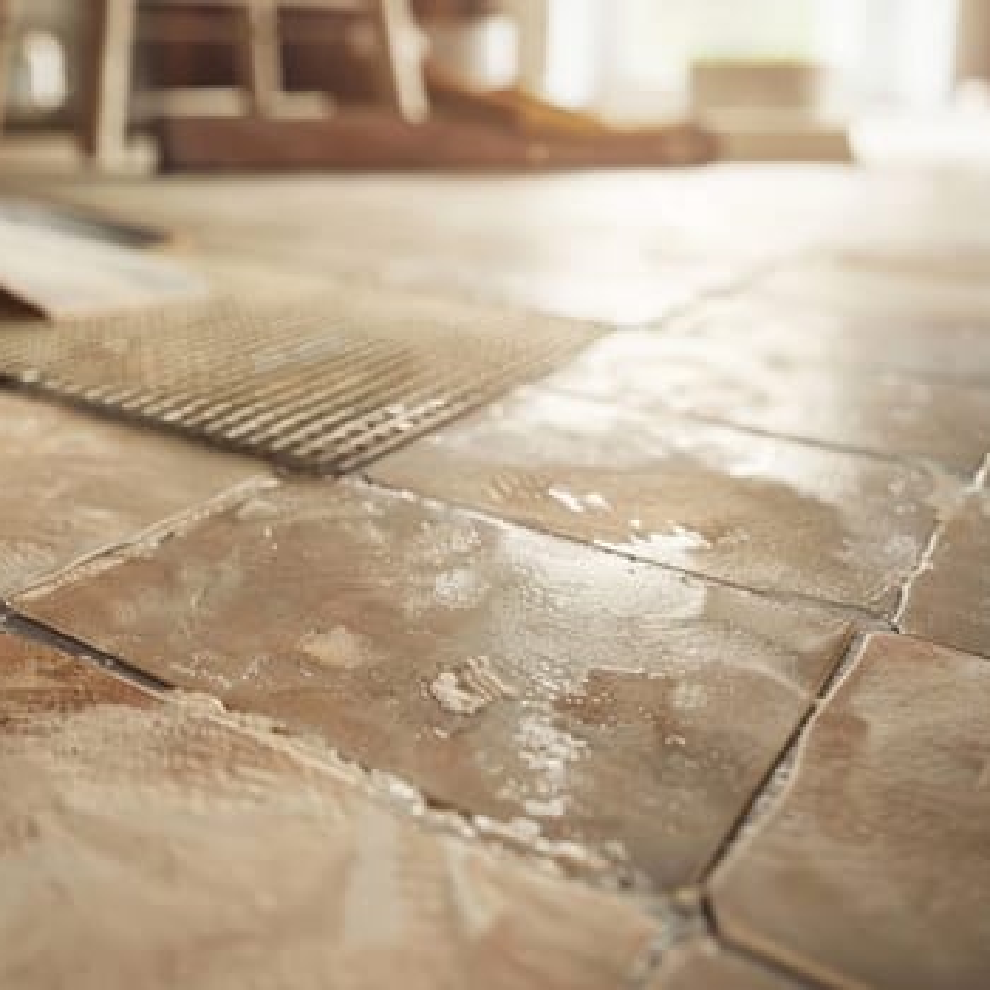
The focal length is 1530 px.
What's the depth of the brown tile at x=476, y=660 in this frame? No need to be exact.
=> about 51 cm
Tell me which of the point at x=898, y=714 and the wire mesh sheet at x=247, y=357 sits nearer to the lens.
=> the point at x=898, y=714
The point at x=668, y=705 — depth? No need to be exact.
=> about 49 cm
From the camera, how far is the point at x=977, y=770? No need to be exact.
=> about 47 cm
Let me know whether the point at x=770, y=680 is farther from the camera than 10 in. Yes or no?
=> yes
